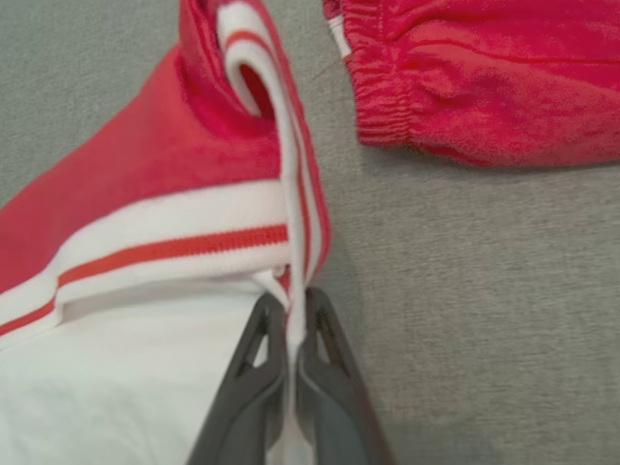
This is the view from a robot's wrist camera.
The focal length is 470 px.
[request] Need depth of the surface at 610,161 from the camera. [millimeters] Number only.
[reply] 165
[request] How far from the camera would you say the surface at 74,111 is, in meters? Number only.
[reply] 0.252
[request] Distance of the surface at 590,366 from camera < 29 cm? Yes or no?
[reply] yes
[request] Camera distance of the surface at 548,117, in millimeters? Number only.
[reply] 148
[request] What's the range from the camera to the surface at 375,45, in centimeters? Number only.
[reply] 17.0
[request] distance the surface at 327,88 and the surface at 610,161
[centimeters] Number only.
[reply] 11.0
